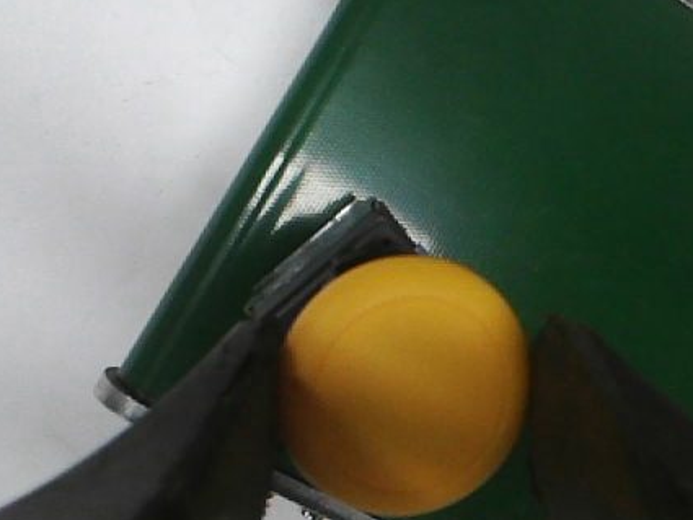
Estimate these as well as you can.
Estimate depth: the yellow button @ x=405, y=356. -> It's 4.8 in away.
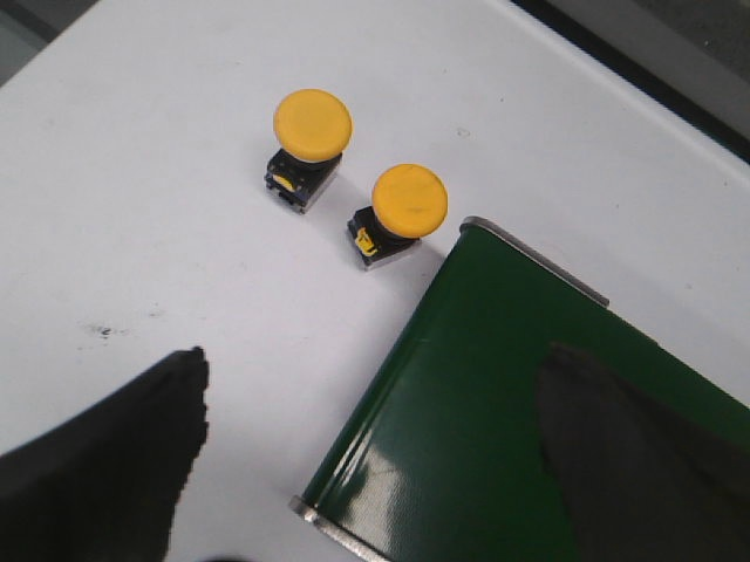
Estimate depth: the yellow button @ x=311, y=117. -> It's 11.0 in away.
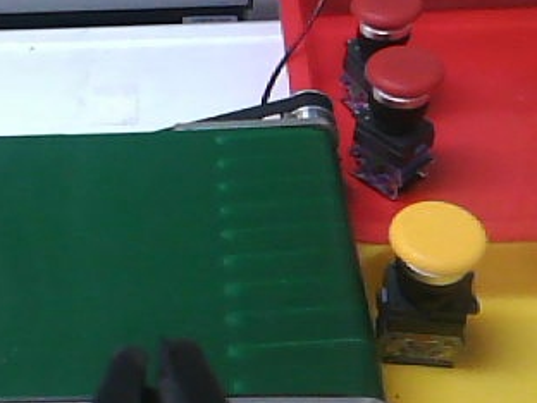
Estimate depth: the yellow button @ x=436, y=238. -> It's 13.4 in away.
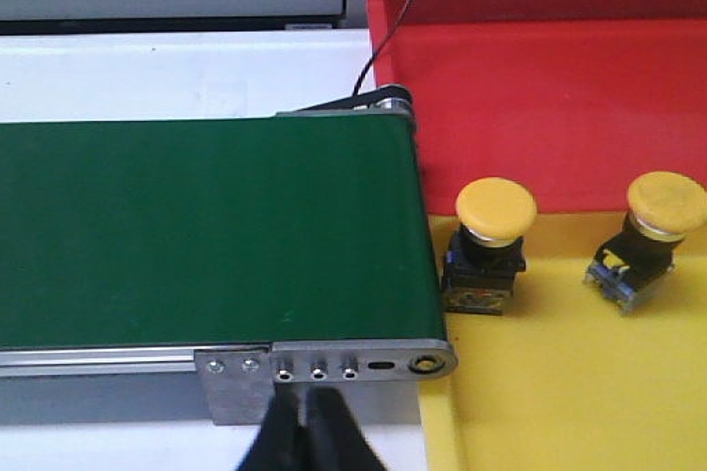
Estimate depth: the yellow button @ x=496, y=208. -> It's 12.8 in away.
